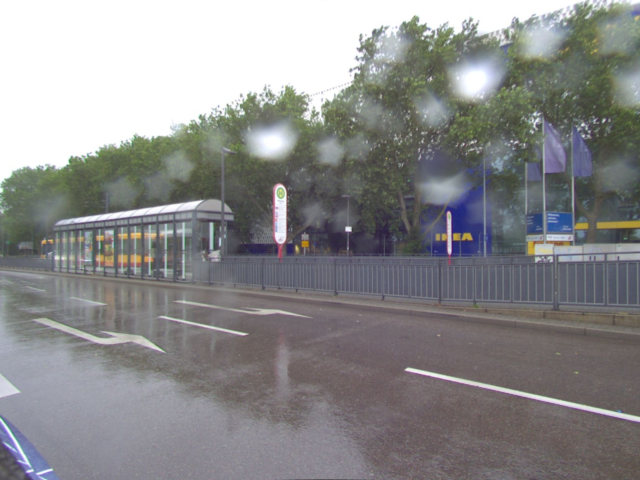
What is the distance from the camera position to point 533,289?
7.06m

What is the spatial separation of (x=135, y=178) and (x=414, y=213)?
3898 cm

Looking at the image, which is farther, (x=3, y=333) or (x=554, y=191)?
(x=554, y=191)

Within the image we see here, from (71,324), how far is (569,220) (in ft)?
105

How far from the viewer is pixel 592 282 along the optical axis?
6506 millimetres

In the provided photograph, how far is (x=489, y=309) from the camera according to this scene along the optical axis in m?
7.48

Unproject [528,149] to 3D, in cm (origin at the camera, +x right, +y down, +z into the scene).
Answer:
(1414, -595, 2671)

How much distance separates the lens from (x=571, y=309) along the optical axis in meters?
6.70

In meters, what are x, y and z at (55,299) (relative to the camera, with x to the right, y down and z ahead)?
(-8.14, 1.77, 12.47)

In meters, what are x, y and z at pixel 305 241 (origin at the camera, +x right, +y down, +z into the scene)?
(-1.46, 0.16, 39.94)

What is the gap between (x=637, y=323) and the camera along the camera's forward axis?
6.00m

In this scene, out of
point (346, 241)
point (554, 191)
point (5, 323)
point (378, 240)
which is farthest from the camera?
point (378, 240)

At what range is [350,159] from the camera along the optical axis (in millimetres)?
30705

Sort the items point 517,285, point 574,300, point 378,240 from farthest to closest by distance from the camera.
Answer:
point 378,240, point 517,285, point 574,300

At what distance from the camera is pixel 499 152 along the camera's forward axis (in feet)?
90.4

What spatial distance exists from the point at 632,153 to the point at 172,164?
141 feet

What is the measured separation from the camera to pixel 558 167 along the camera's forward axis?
1119 inches

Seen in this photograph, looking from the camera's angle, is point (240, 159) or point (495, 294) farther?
point (240, 159)

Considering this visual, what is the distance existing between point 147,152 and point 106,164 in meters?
9.24

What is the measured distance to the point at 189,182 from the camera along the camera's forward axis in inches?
1918

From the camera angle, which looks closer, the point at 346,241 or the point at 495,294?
the point at 495,294

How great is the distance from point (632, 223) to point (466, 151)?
3087cm

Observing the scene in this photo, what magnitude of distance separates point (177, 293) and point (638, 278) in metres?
12.5
